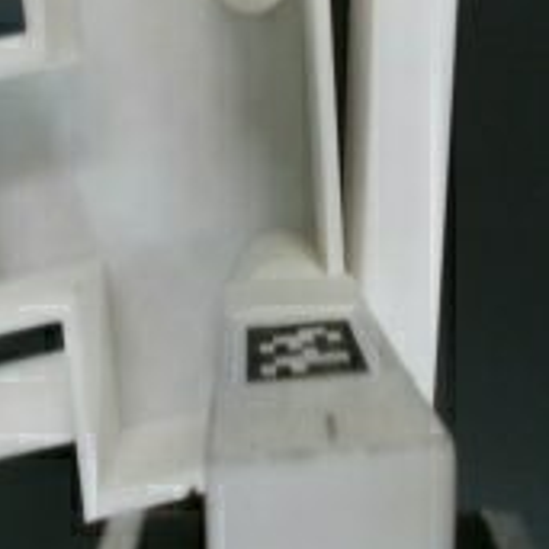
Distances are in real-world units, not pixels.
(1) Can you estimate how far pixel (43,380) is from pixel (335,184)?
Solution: approximately 8.3 cm
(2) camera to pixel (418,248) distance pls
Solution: approximately 12.6 cm
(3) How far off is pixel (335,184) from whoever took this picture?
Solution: approximately 12.9 cm
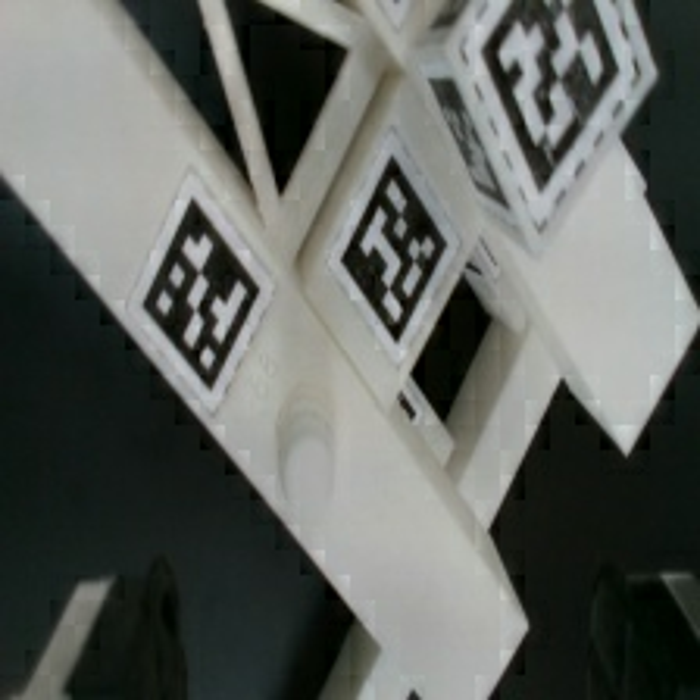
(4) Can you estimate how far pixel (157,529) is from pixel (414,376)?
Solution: approximately 13.0 cm
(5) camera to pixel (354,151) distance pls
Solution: approximately 12.6 cm
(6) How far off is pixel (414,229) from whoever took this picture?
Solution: approximately 12.6 cm
